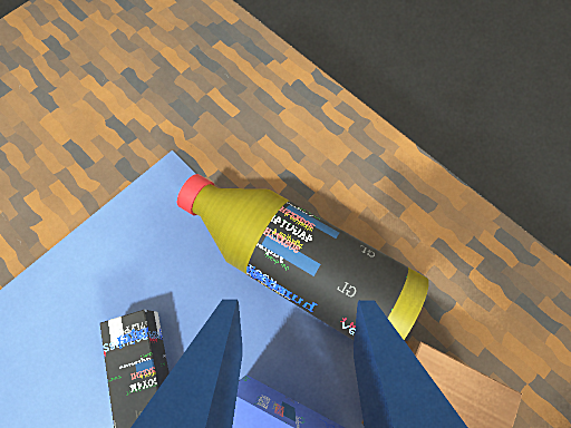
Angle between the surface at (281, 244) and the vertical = 79 degrees
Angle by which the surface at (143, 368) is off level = 0 degrees
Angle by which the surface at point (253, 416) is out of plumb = 90 degrees
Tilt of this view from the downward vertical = 19 degrees
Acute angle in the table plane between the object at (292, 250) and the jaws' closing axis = 31 degrees
